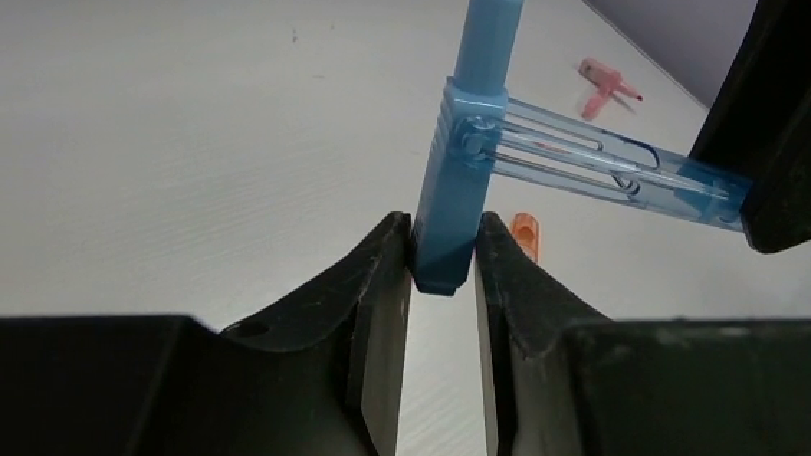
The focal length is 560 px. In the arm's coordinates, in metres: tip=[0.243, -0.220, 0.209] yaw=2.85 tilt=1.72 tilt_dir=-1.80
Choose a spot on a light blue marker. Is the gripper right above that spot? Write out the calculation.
Light blue marker: pixel (463, 154)
Going straight down, the gripper lands at: (442, 223)
Error right in the image: about -0.008 m, ignoring height (the point only appears right of the landing spot because of the viewpoint)
Error up in the image: about -0.014 m, ignoring height (the point only appears above the landing spot because of the viewpoint)
Image right, in the arm's axes = (cos(yaw), sin(yaw)) = (cos(2.85), sin(2.85)) = (-0.958, 0.287)
Image up, in the arm's axes = (-sin(yaw), cos(yaw)) = (-0.287, -0.958)
Move = error right * image right + error up * image up = -0.008 * (-0.958, 0.287) + (-0.014) * (-0.287, -0.958) = (0.012, 0.011) m
Target = tip + move = (0.243, -0.220) + (0.012, 0.011) = (0.255, -0.209) m
Length of the move = sqrt(0.012^2 + 0.011^2) = 0.016 m
Lined up (within 0.02 m)? 0.016 < 0.02, so yes
